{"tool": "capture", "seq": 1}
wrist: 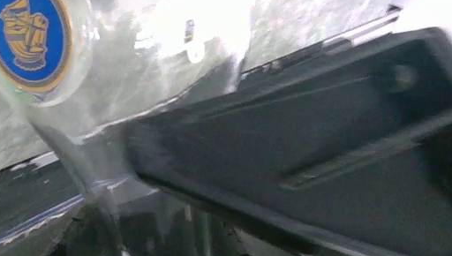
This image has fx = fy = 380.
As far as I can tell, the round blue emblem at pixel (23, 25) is 8.9 centimetres from the camera.
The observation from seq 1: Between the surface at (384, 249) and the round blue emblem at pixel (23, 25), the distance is 9.9 centimetres.
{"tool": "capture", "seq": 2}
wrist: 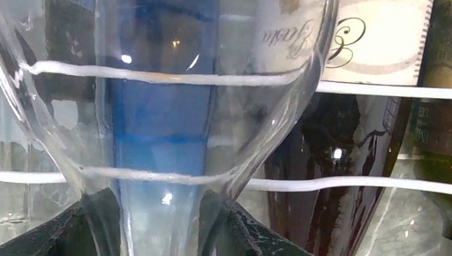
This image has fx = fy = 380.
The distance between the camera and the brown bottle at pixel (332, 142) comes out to 19.3 centimetres.
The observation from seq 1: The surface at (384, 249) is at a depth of 8.6 centimetres.
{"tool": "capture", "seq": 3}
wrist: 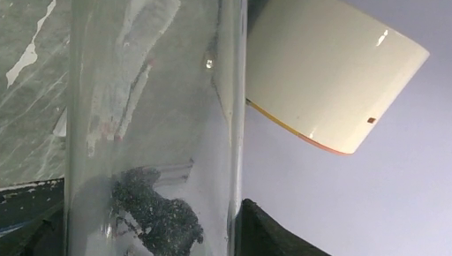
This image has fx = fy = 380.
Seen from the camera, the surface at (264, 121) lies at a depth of 88.4 centimetres.
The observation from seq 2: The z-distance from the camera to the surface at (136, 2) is 13.8 centimetres.
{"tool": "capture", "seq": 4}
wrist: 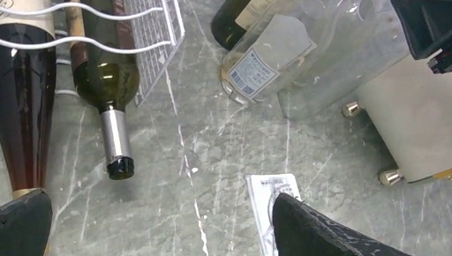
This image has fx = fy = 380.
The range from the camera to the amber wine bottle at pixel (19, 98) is 34.2 centimetres.
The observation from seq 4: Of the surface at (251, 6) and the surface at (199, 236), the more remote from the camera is the surface at (251, 6).
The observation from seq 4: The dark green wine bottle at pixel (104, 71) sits 39.4 centimetres from the camera.
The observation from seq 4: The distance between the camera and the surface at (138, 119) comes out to 46.6 centimetres.
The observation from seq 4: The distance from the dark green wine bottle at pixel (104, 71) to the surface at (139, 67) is 6.5 centimetres.
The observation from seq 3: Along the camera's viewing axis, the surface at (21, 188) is 35.9 centimetres out.
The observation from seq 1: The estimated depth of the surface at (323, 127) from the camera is 9.7 centimetres.
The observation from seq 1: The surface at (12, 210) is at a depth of 27.4 centimetres.
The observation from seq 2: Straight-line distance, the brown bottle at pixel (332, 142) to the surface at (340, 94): 2.4 centimetres.
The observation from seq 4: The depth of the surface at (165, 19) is 37.7 centimetres.
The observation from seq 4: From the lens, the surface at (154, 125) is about 47.5 centimetres away.
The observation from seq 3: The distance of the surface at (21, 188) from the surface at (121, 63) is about 30.9 centimetres.
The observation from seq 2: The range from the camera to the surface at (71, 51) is 13.5 centimetres.
